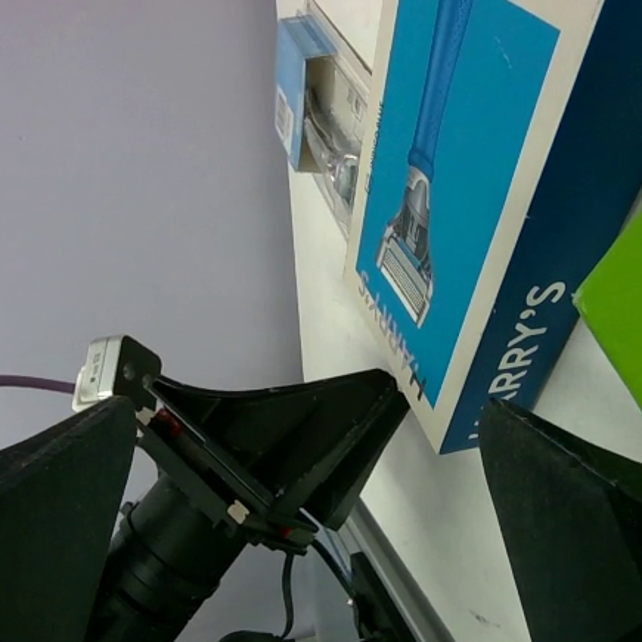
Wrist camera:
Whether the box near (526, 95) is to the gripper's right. yes
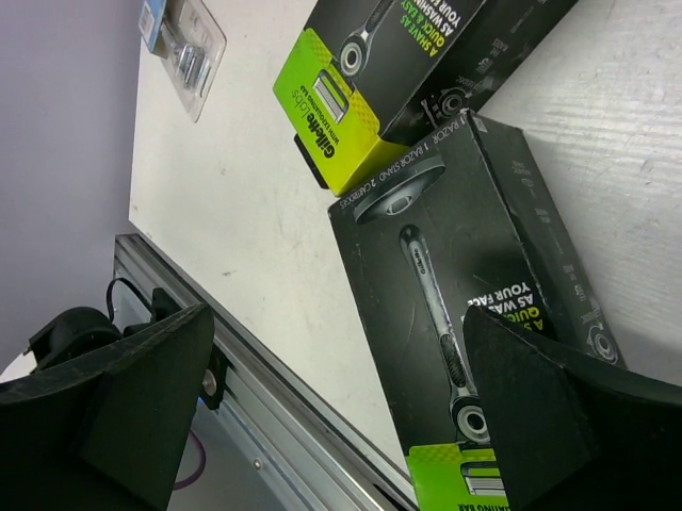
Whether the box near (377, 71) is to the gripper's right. yes
